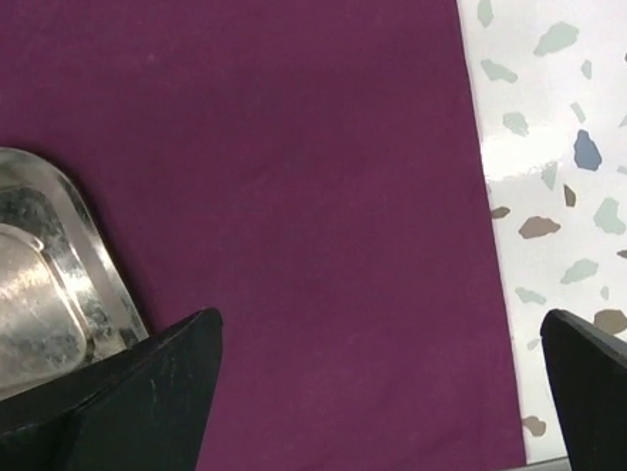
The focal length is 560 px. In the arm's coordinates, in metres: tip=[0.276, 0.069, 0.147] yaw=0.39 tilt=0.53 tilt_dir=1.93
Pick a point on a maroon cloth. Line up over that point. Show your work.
Maroon cloth: at (243, 76)
Spot straight below the gripper: (378, 199)
Gap right in the picture ≈ -0.060 m
Gap up in the picture ≈ 0.058 m
Picture right, in the arm's axes = (cos(yaw), sin(yaw)) = (cos(0.39), sin(0.39)) = (0.925, 0.380)
Picture up, in the arm's axes = (-sin(yaw), cos(yaw)) = (-0.380, 0.925)
Move = gap right * picture right + gap up * picture up = -0.060 * (0.925, 0.380) + 0.058 * (-0.380, 0.925) = (-0.078, 0.031) m
Target = tip + move = (0.276, 0.069) + (-0.078, 0.031) = (0.198, 0.100) m
Distance to move = sqrt((-0.078)^2 + 0.031^2) = 0.084 m
Lined up before the move (within 0.02 m)? 0.084 >= 0.02, so no
